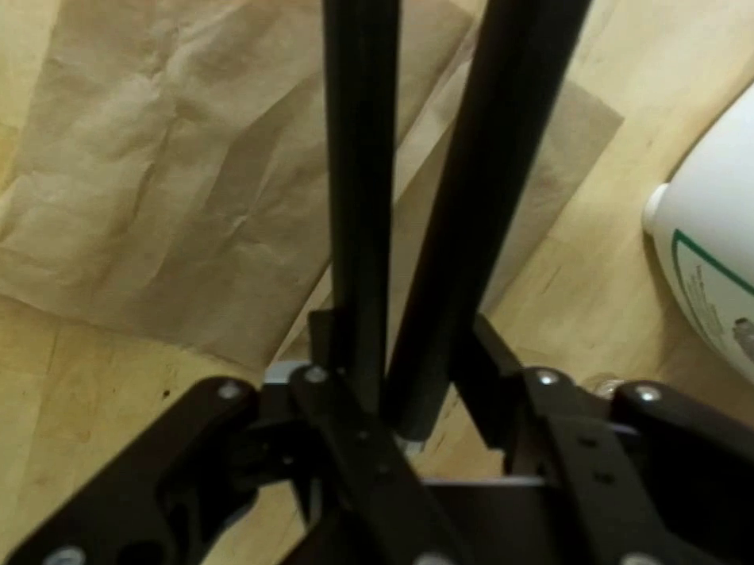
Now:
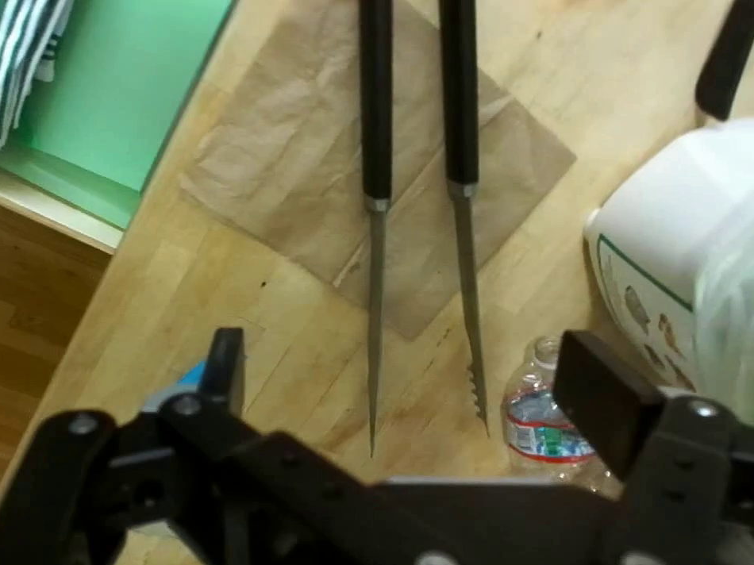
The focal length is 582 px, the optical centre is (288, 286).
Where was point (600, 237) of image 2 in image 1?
[676, 235]
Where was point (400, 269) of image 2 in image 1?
hidden
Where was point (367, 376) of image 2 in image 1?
hidden
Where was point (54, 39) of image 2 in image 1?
out of view
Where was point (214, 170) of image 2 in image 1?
[29, 250]
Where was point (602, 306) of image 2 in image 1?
[683, 321]
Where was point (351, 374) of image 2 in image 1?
hidden
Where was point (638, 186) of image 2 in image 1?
[734, 145]
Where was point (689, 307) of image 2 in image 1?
out of view
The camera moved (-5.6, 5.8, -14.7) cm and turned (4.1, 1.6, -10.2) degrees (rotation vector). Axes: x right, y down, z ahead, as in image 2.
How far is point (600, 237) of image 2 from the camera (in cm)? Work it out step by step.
Match in image 1: (676, 235)
Lens distortion: small
With the camera's turn undone = (676, 235) rotated by (-4.1, -1.6, 10.2) degrees = (652, 344)
Parallax in y = 344 - 237 = 107 px
Pixels from centre = 344 - 286 = 58 px
Depth = (focal length * move down - pixels from centre * move ahead) / parallax = (582 * 5.8 - 58 * (-14.7)) / 107 = (3375.6 - (-852.6)) / 107 = 4228.2 / 107 = 39.5 cm
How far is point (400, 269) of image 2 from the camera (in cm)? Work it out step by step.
Match in image 1: hidden, so can't triangulate
Depth by eye ~ 41.2 cm
